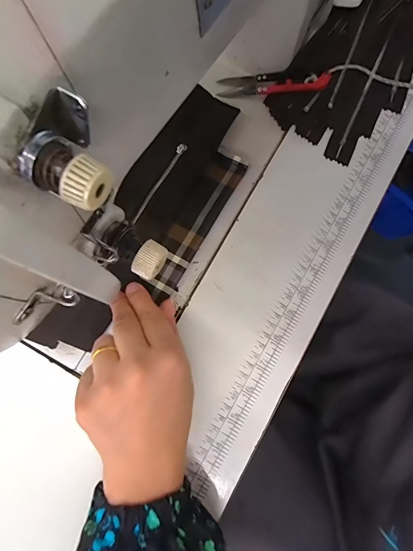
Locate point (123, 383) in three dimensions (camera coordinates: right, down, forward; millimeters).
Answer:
(-53, 68, 216)

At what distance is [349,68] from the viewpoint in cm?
32.9

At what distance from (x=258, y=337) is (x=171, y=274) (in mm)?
96

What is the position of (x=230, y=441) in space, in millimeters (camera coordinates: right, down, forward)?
(20, 139, 287)

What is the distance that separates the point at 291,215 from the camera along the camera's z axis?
326 millimetres

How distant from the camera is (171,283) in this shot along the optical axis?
0.303m

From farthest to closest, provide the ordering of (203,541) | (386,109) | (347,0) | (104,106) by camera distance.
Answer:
(386,109)
(347,0)
(203,541)
(104,106)

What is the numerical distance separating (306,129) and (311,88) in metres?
0.039

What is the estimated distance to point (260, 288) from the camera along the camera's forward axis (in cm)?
31.1

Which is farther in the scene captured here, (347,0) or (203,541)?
(347,0)

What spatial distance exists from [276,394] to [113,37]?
272 mm

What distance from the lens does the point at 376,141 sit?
1.104 feet

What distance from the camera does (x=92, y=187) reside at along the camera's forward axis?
3.88 inches

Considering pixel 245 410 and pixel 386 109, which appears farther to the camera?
pixel 386 109

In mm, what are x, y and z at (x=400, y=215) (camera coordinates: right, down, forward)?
(449, -139, 790)

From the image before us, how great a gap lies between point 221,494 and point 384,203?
0.745 m

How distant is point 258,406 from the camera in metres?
0.293

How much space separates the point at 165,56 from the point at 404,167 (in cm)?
92.2

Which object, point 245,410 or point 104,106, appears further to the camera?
point 245,410

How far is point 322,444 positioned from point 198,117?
383mm

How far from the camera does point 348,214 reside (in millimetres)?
324

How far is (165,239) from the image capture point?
30.9cm

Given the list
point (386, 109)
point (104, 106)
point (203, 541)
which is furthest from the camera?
point (386, 109)
